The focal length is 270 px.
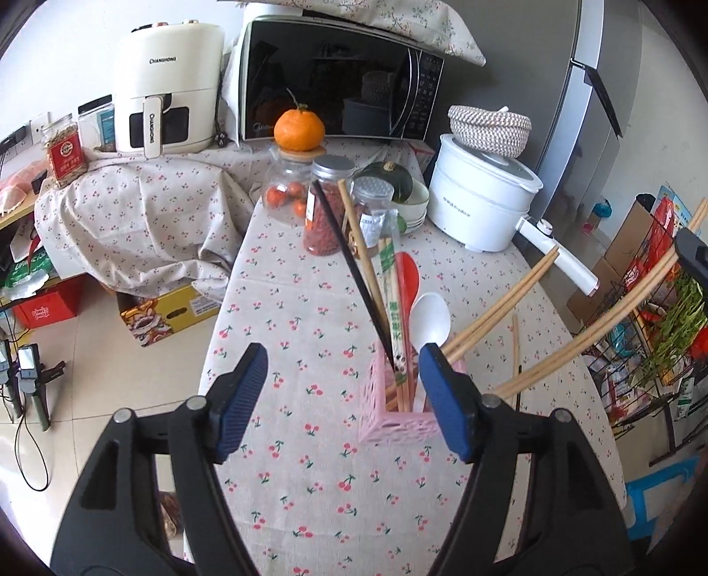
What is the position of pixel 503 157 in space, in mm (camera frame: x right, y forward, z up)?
(323, 436, 242)

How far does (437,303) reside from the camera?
0.635ft

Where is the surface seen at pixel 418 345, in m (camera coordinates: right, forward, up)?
(0.063, 0.212, -0.054)

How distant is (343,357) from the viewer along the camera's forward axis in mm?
305

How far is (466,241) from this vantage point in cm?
49.2

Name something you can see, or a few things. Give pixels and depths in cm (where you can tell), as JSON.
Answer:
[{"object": "black chopstick", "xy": [359, 278], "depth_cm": 17.4}, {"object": "pink utensil holder", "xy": [395, 409]}, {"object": "white spoon", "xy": [429, 317], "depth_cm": 20.1}, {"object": "red spoon", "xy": [407, 276], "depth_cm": 19.0}]

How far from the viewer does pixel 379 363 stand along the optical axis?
196 mm

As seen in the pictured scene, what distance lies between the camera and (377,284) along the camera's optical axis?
180 millimetres

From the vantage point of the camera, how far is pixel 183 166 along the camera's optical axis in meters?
0.429

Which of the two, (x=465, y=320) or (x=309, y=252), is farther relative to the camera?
(x=309, y=252)

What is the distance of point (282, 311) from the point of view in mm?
336

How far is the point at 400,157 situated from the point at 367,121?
0.621 ft

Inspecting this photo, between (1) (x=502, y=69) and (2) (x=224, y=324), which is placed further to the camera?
(1) (x=502, y=69)

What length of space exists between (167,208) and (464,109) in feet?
1.973

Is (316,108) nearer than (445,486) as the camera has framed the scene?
No

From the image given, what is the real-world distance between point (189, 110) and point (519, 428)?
0.604 meters

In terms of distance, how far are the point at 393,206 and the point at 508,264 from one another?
0.289 meters

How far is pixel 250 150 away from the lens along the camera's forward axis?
0.491 meters
